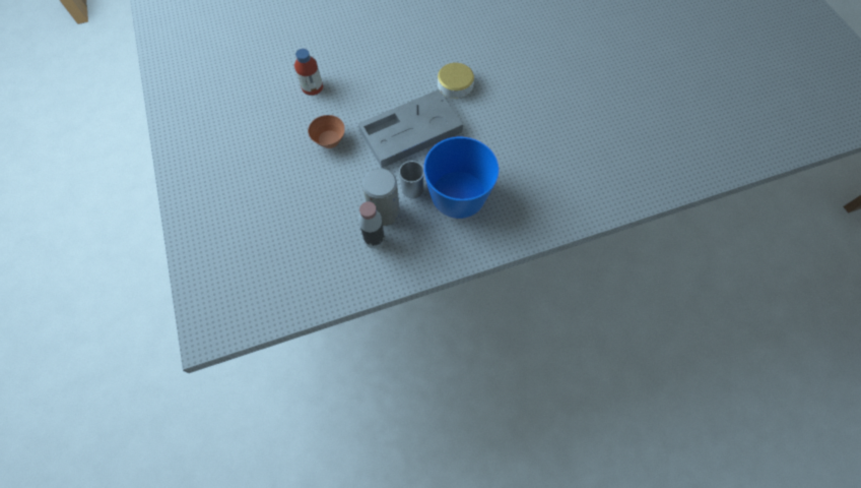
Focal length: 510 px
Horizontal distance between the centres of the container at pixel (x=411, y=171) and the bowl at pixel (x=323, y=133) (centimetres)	23
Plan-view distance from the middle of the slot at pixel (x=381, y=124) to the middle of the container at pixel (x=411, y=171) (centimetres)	17
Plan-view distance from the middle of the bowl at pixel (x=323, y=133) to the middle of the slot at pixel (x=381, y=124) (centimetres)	12
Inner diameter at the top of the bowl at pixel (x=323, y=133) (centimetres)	8
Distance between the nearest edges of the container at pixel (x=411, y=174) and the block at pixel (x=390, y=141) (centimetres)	6
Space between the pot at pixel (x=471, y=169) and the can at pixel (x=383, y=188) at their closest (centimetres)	6
